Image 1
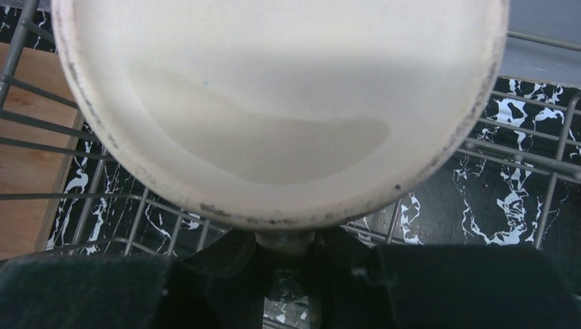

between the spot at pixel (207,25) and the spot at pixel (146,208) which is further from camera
spot at pixel (146,208)
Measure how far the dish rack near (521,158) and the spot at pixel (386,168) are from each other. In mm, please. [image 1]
271
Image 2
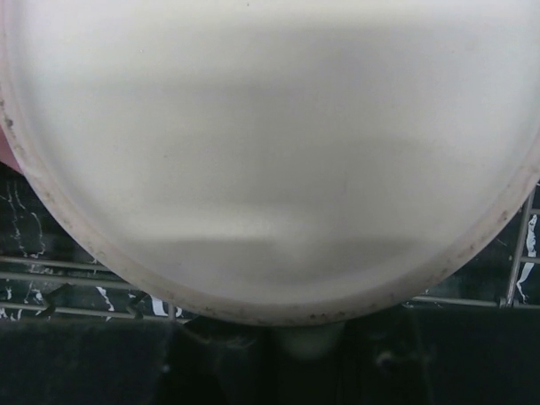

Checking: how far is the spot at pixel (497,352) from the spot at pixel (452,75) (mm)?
53
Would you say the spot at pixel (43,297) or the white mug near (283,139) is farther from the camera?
spot at pixel (43,297)
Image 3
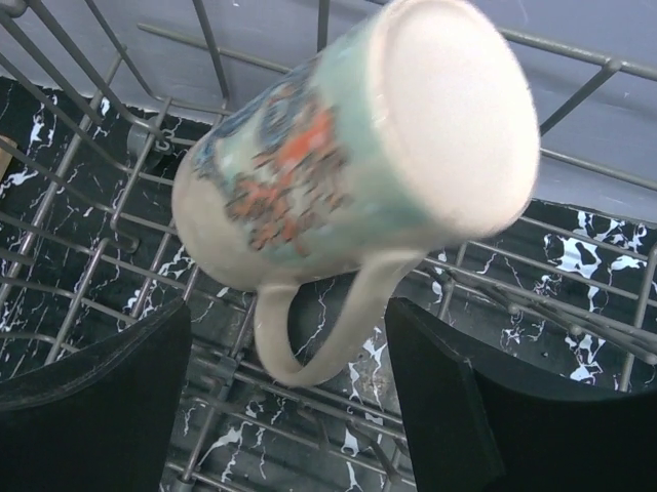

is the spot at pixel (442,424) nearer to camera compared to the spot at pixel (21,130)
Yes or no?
yes
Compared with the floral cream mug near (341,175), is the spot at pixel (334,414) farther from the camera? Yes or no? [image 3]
yes
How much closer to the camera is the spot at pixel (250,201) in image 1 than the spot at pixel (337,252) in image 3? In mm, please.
51
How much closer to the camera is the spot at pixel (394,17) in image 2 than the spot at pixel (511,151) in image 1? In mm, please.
204
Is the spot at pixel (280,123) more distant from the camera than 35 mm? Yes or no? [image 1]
yes
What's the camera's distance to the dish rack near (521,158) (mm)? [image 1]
269
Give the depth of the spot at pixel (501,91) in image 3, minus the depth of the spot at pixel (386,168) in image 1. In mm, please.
44
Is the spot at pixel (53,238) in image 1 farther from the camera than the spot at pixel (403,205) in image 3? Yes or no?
yes
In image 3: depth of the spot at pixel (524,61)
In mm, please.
201
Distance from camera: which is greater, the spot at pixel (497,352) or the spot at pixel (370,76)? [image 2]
spot at pixel (370,76)
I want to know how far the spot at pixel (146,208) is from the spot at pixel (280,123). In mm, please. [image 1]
268
